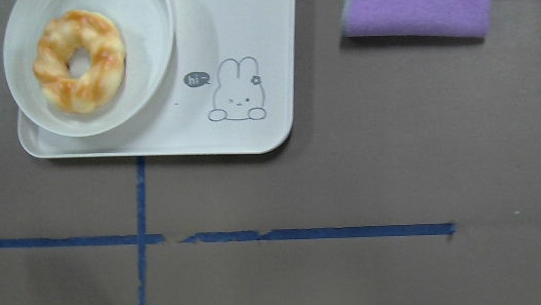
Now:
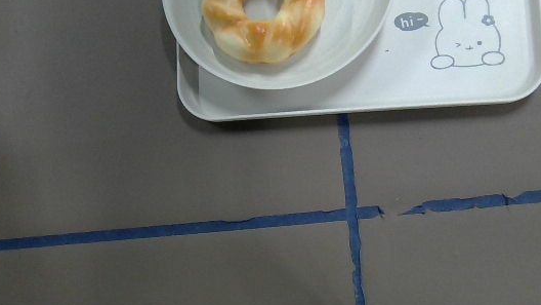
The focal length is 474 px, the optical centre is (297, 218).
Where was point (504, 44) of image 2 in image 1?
[267, 102]
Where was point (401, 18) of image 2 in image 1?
[189, 77]
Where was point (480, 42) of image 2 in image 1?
[248, 99]
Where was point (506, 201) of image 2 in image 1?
[257, 237]
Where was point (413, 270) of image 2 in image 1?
[182, 289]
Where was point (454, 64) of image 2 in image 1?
[226, 117]
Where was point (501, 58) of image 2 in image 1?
[263, 113]
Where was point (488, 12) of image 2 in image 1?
[256, 73]
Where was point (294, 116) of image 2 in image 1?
[101, 157]
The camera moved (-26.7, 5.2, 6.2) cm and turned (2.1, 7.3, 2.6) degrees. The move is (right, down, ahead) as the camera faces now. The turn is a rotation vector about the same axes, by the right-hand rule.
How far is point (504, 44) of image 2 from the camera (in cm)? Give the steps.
Same point in image 1: (267, 102)
Lens distortion: small
With the camera's turn undone = (267, 102) rotated by (-2.1, -7.3, -2.6) degrees = (201, 121)
Parallax in x = 201 − 504 = -303 px
Pixels from centre = 201 − 297 = -96 px
Depth = (focal length × move right − pixels from centre × move ahead) / parallax = (474 × (-26.7) − (-96) × 6.2) / (-303) = (-12655.8 − (-595.2)) / (-303) = -12060.6 / (-303) = 39.8 cm
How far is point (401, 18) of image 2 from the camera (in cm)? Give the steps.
Same point in image 1: (189, 77)
Lens distortion: small
With the camera's turn undone = (189, 77) rotated by (-2.1, -7.3, -2.6) degrees = (119, 97)
Parallax in x = 119 − 401 = -282 px
Pixels from centre = 119 − 297 = -178 px
Depth = (focal length × move right − pixels from centre × move ahead) / parallax = (474 × (-26.7) − (-178) × 6.2) / (-282) = (-12655.8 − (-1103.6)) / (-282) = -11552.2 / (-282) = 41.0 cm
